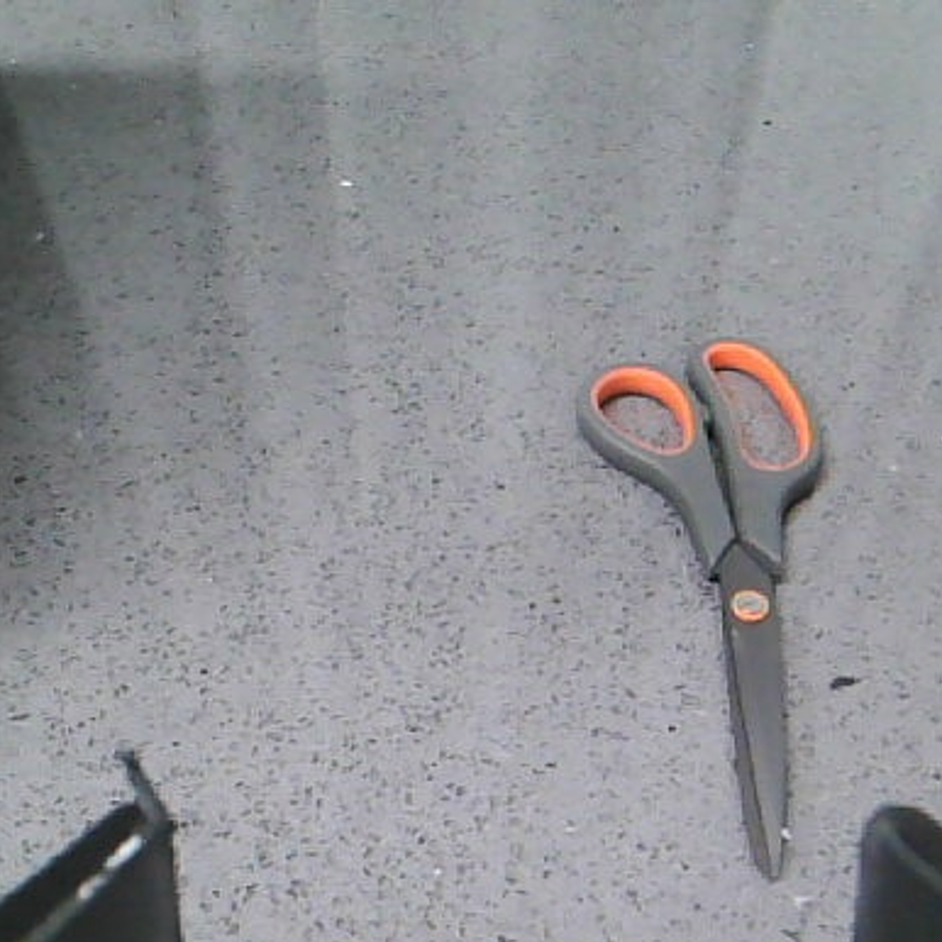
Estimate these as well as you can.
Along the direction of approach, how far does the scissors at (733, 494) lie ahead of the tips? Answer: 25.6 centimetres
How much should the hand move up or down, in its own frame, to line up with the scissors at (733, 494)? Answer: 4.1 centimetres down
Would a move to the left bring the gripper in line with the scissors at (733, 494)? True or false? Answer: False
